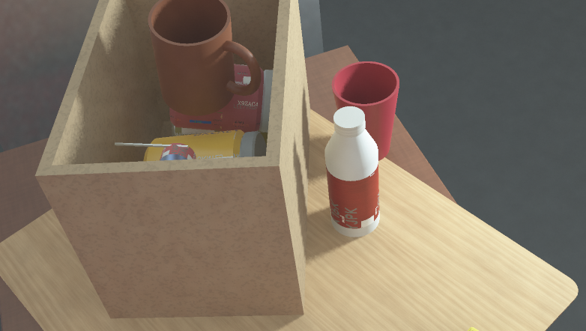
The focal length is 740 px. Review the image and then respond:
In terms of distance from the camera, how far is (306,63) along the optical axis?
101.5cm

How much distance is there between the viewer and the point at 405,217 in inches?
32.05

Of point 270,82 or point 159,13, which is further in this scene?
point 270,82

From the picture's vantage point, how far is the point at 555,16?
215.9cm

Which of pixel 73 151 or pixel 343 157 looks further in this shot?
pixel 343 157

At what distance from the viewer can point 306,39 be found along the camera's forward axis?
1185 millimetres

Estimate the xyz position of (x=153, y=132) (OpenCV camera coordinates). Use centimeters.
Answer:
(-17.0, -4.0, 90.5)

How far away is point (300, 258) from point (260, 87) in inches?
7.32

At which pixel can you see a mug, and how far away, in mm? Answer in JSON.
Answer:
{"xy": [200, 64], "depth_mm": 685}

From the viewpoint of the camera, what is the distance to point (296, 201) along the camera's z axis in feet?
2.333

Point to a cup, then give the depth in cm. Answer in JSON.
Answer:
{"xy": [366, 90], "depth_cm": 86.5}

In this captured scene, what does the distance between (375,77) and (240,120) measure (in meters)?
0.171

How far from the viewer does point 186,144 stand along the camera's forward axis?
73.7 cm

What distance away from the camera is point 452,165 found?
1810mm

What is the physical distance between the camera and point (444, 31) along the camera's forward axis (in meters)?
2.164

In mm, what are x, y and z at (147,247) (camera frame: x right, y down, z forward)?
(-131, 74, 669)

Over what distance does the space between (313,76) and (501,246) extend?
1.161 ft

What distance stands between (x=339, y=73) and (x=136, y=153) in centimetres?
24.6

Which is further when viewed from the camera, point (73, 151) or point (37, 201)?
point (37, 201)

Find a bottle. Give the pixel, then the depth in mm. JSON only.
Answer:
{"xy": [352, 174], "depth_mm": 729}
